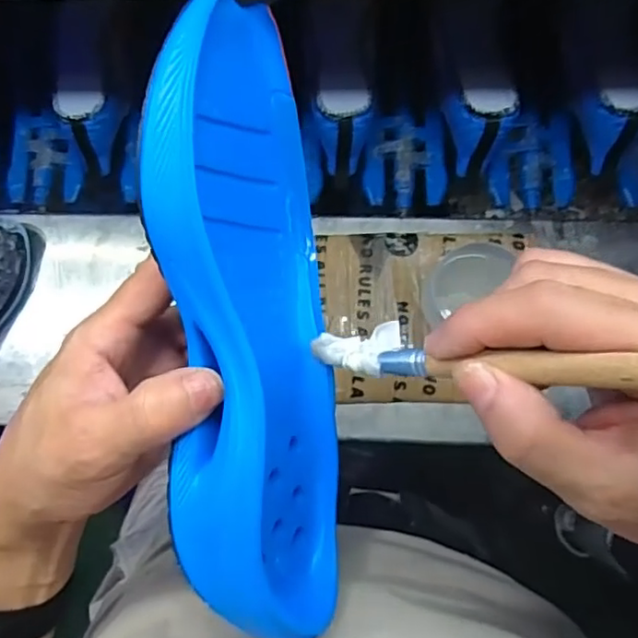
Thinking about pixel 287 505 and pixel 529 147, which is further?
pixel 529 147

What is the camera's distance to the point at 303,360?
280mm

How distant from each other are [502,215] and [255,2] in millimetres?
613

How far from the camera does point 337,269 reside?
653 mm

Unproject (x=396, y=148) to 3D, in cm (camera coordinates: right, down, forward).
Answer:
(8.8, -19.8, 71.7)

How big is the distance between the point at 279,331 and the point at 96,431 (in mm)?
92

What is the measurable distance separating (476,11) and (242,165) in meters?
0.518

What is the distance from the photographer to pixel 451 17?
0.667m

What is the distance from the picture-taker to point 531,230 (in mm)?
681

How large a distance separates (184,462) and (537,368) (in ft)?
0.434

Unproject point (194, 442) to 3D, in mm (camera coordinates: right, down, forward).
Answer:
(-50, 49, 236)

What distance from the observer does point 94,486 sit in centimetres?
23.8

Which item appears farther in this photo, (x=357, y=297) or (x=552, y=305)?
(x=357, y=297)

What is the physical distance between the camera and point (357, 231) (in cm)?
67.2

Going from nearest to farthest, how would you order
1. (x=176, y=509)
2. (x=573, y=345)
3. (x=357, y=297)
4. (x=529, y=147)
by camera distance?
(x=573, y=345)
(x=176, y=509)
(x=357, y=297)
(x=529, y=147)

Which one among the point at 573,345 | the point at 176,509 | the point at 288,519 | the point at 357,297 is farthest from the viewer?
the point at 357,297

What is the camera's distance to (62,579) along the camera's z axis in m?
0.291

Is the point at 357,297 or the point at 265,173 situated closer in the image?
the point at 265,173

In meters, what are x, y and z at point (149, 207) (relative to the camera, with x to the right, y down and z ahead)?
(-0.062, -0.041, 0.215)

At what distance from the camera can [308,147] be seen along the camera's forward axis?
69.6 cm

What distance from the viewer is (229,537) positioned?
0.228 m

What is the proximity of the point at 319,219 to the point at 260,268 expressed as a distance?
0.423 m

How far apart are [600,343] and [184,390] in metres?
0.139
